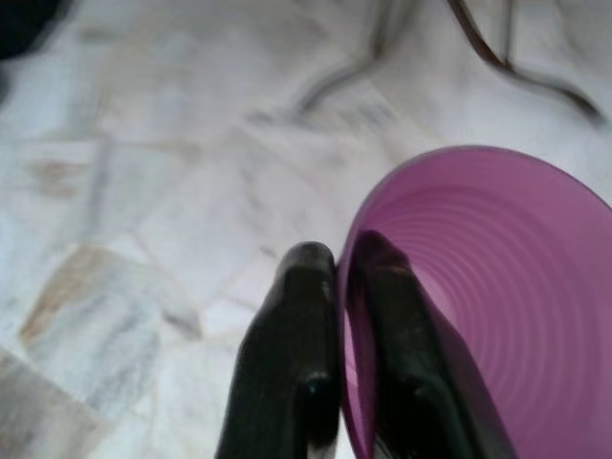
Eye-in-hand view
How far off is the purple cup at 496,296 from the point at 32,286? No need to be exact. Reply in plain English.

The actual distance between the point at 32,286 and the purple cup at 496,296 is close to 49 inches.

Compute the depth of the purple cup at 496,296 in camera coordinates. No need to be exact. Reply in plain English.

Along the camera's viewing axis, the purple cup at 496,296 is 5 inches out.

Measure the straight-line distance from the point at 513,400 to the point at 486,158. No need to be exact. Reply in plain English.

From the point at 513,400 to the point at 486,158 it is 3 inches.

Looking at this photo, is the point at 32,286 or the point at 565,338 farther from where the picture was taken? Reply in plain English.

Seen from the camera, of the point at 32,286 and the point at 565,338 the further one is the point at 32,286.

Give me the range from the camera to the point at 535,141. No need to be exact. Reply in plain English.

Seen from the camera, the point at 535,141 lies at a depth of 33 inches.

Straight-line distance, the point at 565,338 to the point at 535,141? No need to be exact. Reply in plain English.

The distance of the point at 565,338 from the point at 535,141 is about 34 inches.

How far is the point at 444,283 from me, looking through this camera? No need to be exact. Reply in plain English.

From where the picture was taken, the point at 444,283 is about 6 inches away.

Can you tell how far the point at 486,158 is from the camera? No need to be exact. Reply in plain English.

The point at 486,158 is at a depth of 4 inches.

